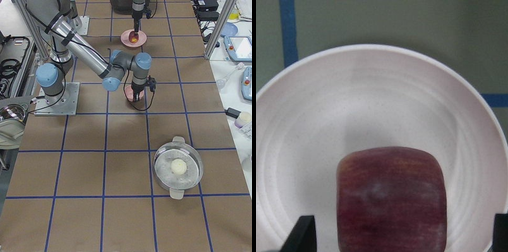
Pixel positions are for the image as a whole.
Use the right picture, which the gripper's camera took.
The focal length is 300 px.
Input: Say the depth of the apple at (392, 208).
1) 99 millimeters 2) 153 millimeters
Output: 2)
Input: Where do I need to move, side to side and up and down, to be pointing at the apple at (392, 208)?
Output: Left by 6 millimeters; up by 10 millimeters.
